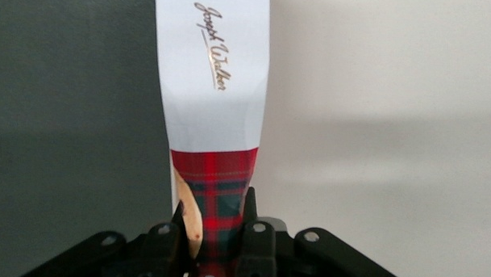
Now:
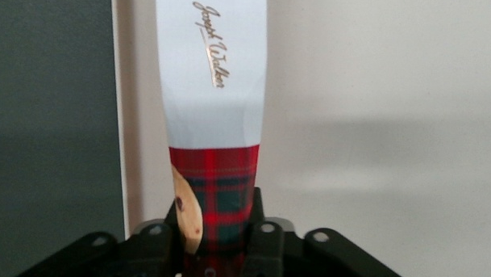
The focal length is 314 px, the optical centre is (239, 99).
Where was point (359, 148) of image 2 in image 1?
[377, 155]
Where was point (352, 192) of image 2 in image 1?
[371, 192]
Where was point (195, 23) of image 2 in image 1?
moved
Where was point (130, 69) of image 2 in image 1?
hidden
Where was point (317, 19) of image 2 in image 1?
[340, 47]
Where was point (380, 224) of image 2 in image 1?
[395, 220]
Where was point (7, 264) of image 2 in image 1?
hidden
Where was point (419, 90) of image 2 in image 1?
[429, 105]
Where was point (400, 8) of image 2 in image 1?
[412, 36]
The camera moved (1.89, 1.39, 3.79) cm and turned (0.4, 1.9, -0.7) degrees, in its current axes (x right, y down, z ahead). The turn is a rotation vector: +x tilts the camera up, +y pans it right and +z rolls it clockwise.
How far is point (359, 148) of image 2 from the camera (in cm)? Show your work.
Match in image 1: (377, 155)
Lens distortion: small
With the camera's turn undone = (377, 155) rotated by (-0.4, -1.9, 0.7) degrees = (364, 158)
Shift in y = 158 - 148 = 10 px
Pixels from centre = 158 - 99 = 59 px
Depth = (focal length * move down - pixels from centre * move ahead) / shift = (314 * 1.39 - 59 * 3.79) / 10 = (436.46 - 223.61) / 10 = 212.85 / 10 = 21.3 cm
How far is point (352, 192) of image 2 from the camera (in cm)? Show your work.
Match in image 1: (371, 192)
Lens distortion: small
With the camera's turn undone = (371, 192) rotated by (-0.4, -1.9, 0.7) degrees = (358, 195)
Shift in x = 358 - 352 = 6 px, too small to triangulate
Depth by eye ~ 21.2 cm
